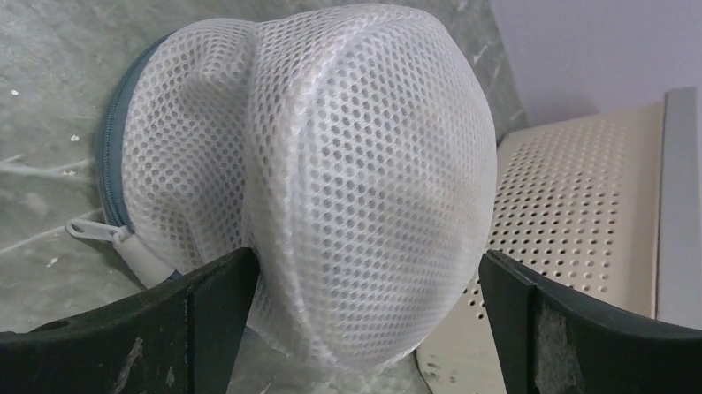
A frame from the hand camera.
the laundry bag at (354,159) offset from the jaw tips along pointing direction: 9 mm
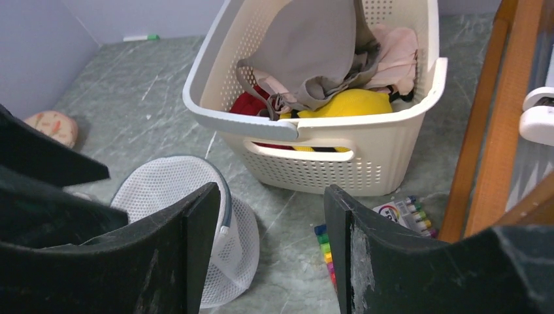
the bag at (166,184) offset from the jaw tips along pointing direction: 111 mm
